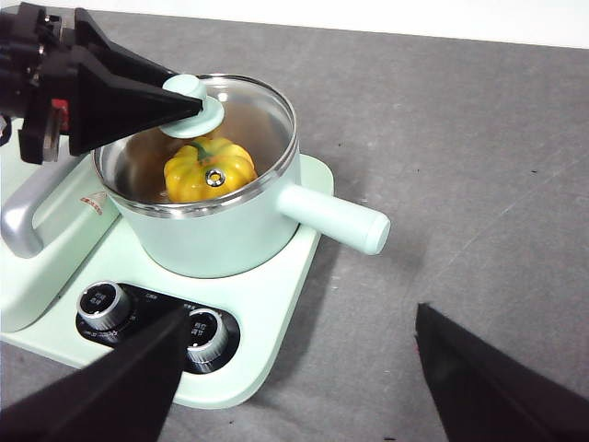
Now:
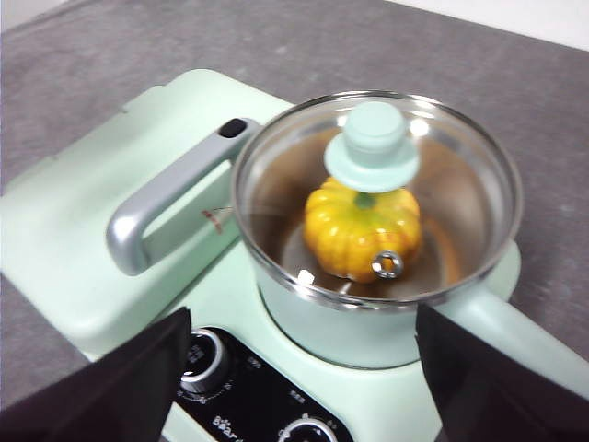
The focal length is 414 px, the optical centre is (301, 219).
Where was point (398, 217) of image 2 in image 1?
[234, 162]
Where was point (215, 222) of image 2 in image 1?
[94, 204]
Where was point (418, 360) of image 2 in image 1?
[272, 257]
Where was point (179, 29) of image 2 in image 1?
hidden
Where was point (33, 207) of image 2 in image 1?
out of view
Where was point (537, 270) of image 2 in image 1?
[358, 189]
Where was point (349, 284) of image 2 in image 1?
hidden
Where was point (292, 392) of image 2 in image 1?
[184, 305]
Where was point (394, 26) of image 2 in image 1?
[225, 38]
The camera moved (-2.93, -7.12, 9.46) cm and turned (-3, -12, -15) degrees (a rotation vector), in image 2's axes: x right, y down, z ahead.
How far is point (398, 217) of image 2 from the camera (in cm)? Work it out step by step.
In image 1: (234, 162)
Lens distortion: small
With the camera's turn undone = (234, 162) rotated by (3, 12, 15) degrees = (340, 136)
Disparity in y = 136 - 217 = -81 px
Pixels from centre = 136 - 219 = -83 px
Depth = (focal length * move down - pixels from centre * move ahead) / disparity = (414 * (-7.12) - (-83) * 9.46) / (-81) = (-2947.68 - (-785.18)) / (-81) = -2162.5 / (-81) = 26.7 cm
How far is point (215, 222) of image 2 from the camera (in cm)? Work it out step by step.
In image 1: (94, 204)
Lens distortion: small
With the camera's turn undone = (94, 204) rotated by (3, 12, 15) degrees = (204, 146)
Disparity in y = 146 - 222 = -76 px
Pixels from centre = 146 - 219 = -73 px
Depth = (focal length * move down - pixels from centre * move ahead) / disparity = (414 * (-7.12) - (-73) * 9.46) / (-76) = (-2947.68 - (-690.58)) / (-76) = -2257.1 / (-76) = 29.7 cm
